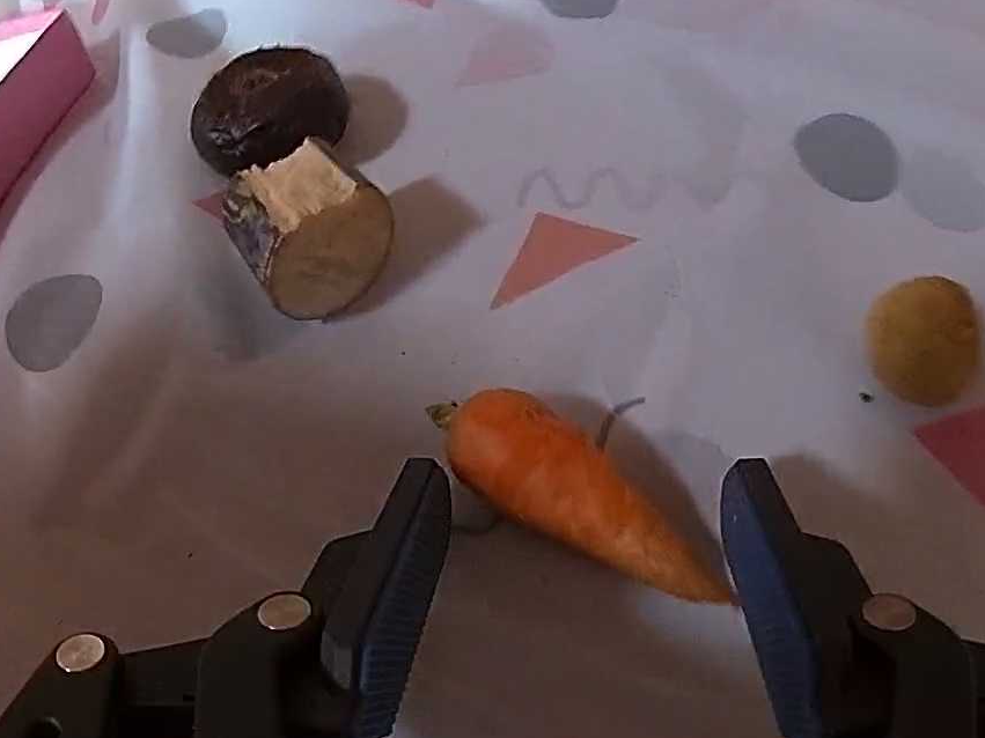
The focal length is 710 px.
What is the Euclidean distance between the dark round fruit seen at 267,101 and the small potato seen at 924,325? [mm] ~161 millimetres
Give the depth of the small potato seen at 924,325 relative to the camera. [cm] The small potato seen at 924,325 sits about 13 centimetres away.
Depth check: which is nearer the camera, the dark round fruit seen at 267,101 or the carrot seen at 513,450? The carrot is nearer.
